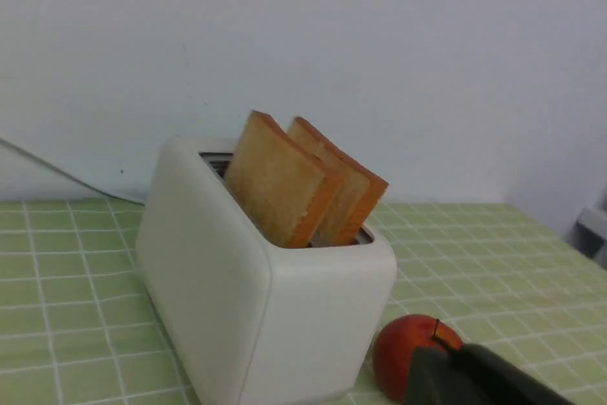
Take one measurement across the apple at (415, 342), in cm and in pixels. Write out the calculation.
True size: about 7.9 cm
Edges: (376, 380), (439, 320)
Size in pixels = sqrt((439 - 376)^2 + (380 - 320)^2) = 87 px
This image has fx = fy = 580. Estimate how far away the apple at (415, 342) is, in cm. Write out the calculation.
Distance = focal length * true size / size in pixels = 580 * 7.9 / 87 = 52.7 cm
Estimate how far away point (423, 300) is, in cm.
69.6
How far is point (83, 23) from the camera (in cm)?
61.2
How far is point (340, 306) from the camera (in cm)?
41.7
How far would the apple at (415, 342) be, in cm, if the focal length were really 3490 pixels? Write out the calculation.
Distance = focal length * true size / size in pixels = 3490 * 7.9 / 87 = 316.9 cm
